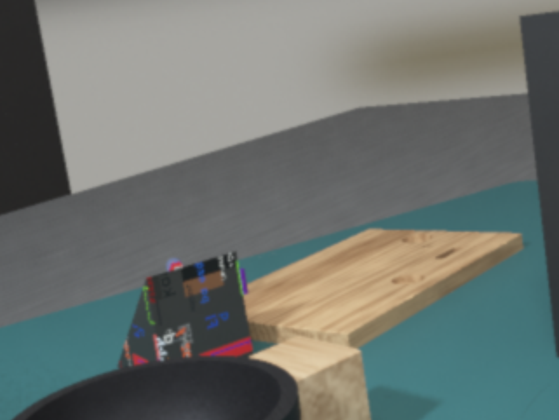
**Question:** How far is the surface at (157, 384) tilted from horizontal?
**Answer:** Approx. 85 degrees

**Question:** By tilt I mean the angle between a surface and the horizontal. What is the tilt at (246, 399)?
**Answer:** Approx. 79 degrees

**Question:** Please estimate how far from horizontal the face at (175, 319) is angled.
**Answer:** Approx. 90 degrees

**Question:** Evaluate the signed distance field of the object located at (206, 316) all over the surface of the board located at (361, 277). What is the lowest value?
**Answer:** Approx. 0.6 cm

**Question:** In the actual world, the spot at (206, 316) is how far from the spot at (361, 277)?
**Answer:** Approx. 11.3 cm

